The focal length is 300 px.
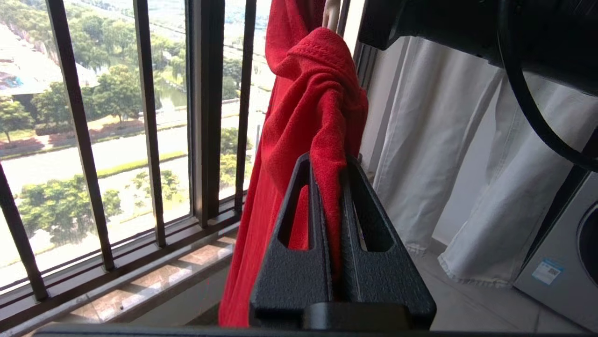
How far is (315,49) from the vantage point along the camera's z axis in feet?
0.535

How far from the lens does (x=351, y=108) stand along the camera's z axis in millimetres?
159

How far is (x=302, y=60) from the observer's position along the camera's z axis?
0.165m

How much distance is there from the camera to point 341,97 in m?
0.154

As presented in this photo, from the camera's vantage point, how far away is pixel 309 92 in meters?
0.151

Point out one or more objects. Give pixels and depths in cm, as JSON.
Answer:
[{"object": "fabric", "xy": [317, 122], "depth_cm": 15.2}]

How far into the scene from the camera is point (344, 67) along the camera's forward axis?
15.9 centimetres
